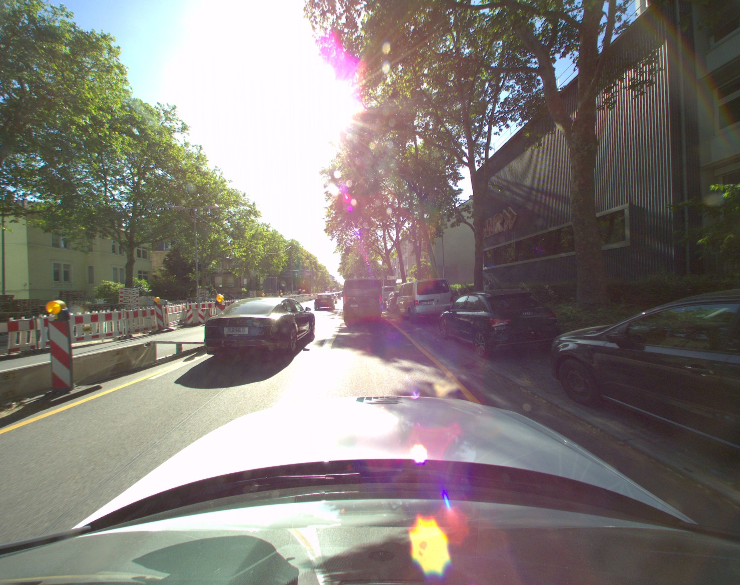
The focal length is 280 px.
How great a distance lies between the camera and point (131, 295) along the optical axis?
2622 centimetres

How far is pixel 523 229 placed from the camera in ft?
66.4

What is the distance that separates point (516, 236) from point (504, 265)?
8.34 feet

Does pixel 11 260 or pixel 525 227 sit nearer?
pixel 525 227

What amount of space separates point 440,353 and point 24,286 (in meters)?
39.7

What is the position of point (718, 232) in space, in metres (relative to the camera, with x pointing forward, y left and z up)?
(7.69, -9.53, 1.60)

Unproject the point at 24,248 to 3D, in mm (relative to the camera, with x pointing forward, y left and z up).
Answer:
(26055, 32971, 3944)

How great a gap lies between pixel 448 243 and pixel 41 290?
49367 millimetres

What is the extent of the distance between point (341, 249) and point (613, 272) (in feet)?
96.7

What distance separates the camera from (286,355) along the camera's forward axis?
255 inches

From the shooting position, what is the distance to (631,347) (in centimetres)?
288

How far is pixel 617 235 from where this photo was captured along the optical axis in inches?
613

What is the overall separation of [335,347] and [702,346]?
6.61m

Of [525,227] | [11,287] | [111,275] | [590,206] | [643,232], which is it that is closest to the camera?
[590,206]

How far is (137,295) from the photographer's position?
27.0 meters

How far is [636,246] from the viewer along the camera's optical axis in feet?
40.7

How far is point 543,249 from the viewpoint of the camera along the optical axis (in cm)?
1838

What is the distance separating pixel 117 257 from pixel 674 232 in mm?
49963

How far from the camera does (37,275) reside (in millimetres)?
26863

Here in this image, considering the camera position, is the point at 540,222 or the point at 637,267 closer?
the point at 637,267

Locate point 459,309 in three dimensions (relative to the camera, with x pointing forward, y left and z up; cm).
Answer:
(729, -222, -48)

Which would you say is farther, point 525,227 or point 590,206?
point 525,227

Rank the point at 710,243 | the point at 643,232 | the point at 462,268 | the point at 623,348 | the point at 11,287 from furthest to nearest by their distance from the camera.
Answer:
the point at 462,268, the point at 11,287, the point at 643,232, the point at 710,243, the point at 623,348
